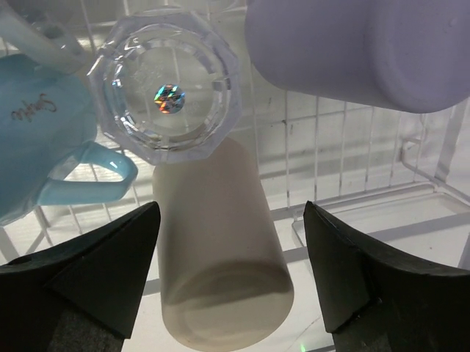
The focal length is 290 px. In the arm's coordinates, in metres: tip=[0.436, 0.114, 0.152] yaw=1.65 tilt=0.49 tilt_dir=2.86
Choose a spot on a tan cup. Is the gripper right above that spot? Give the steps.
Tan cup: at (220, 257)
Going straight down, the gripper lands at: (230, 210)
Error right in the picture ≈ -0.008 m
Error up in the picture ≈ -0.003 m
Picture right, in the arm's axes = (cos(yaw), sin(yaw)) = (cos(1.65), sin(1.65)) = (-0.079, 0.997)
Picture up, in the arm's axes = (-sin(yaw), cos(yaw)) = (-0.997, -0.079)
Move = error right × picture right + error up × picture up = -0.008 × (-0.079, 0.997) + (-0.003) × (-0.997, -0.079) = (0.004, -0.008) m
Goal = tip + move = (0.436, 0.114) + (0.004, -0.008) = (0.440, 0.106) m
Distance to move = √(0.004² + (-0.008)²) = 0.009 m
Lined up (within 0.02 m)? 0.009 < 0.02, so yes
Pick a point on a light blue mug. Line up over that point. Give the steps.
Light blue mug: at (37, 147)
Going straight down, the gripper lands at: (230, 210)
Error right in the picture ≈ -0.084 m
Error up in the picture ≈ 0.038 m
Picture right, in the arm's axes = (cos(yaw), sin(yaw)) = (cos(1.65), sin(1.65)) = (-0.079, 0.997)
Picture up, in the arm's axes = (-sin(yaw), cos(yaw)) = (-0.997, -0.079)
Move = error right × picture right + error up × picture up = -0.084 × (-0.079, 0.997) + 0.038 × (-0.997, -0.079) = (-0.031, -0.087) m
Goal = tip + move = (0.436, 0.114) + (-0.031, -0.087) = (0.405, 0.027) m
Distance to move = √((-0.031)² + (-0.087)²) = 0.092 m
Lined up to begin with (within 0.02 m)? 0.092 ≥ 0.02, so no
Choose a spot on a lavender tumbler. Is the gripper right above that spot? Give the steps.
Lavender tumbler: at (367, 51)
Going straight down, the gripper lands at: (230, 210)
Error right in the picture ≈ 0.041 m
Error up in the picture ≈ 0.076 m
Picture right, in the arm's axes = (cos(yaw), sin(yaw)) = (cos(1.65), sin(1.65)) = (-0.079, 0.997)
Picture up, in the arm's axes = (-sin(yaw), cos(yaw)) = (-0.997, -0.079)
Move = error right × picture right + error up × picture up = 0.041 × (-0.079, 0.997) + 0.076 × (-0.997, -0.079) = (-0.079, 0.035) m
Goal = tip + move = (0.436, 0.114) + (-0.079, 0.035) = (0.357, 0.149) m
Distance to move = √((-0.079)² + 0.035²) = 0.086 m
Lined up (within 0.02 m)? 0.086 ≥ 0.02, so no
